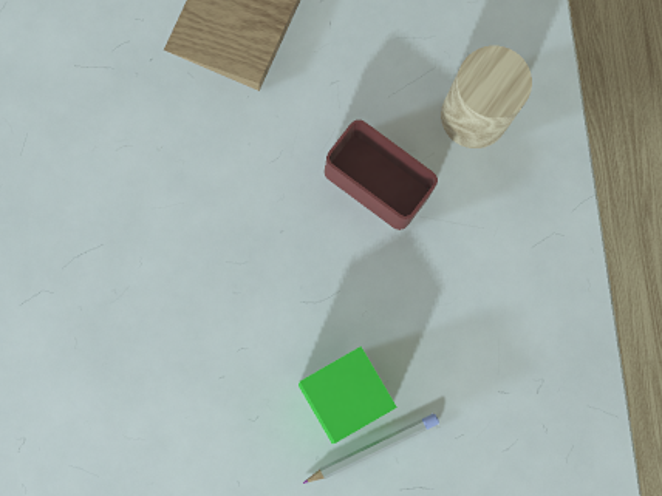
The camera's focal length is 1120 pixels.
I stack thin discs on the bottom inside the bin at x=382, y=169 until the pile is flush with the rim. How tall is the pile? 3.3 cm.
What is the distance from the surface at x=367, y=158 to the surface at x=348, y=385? 16.3 cm.
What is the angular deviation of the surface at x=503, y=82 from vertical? 90 deg.
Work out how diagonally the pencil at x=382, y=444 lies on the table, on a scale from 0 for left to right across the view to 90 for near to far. 26 deg.
